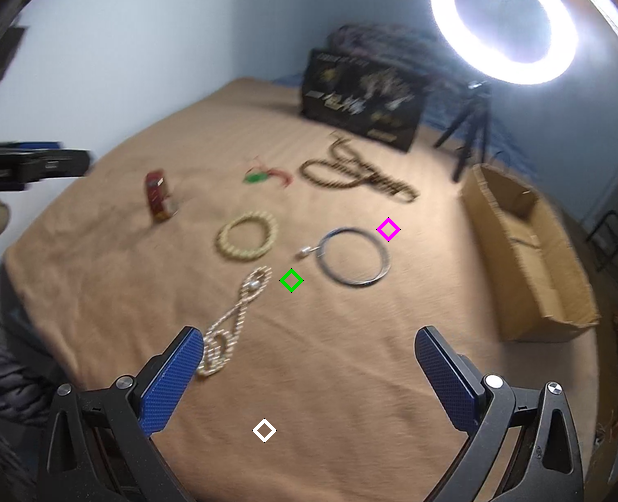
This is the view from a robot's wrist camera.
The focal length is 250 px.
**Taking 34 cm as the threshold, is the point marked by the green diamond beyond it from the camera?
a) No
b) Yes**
a)

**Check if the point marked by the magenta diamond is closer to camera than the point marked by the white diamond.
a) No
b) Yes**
a)

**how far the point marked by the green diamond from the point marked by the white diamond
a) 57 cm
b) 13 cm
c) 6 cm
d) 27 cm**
b)

